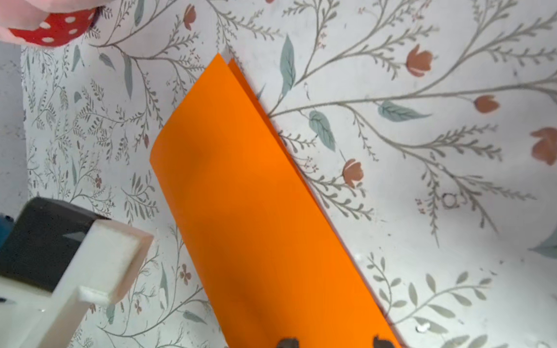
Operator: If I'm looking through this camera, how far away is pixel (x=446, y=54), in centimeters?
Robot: about 11.6 centimeters
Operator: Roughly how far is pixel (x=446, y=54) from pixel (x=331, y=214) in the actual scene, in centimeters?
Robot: about 8.4 centimeters
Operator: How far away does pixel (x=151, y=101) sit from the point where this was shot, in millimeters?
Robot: about 282 millimeters
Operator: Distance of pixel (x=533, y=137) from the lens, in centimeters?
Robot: about 9.6 centimeters
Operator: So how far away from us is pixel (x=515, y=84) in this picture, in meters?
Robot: about 0.100 meters
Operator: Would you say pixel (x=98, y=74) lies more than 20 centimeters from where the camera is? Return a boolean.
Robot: true
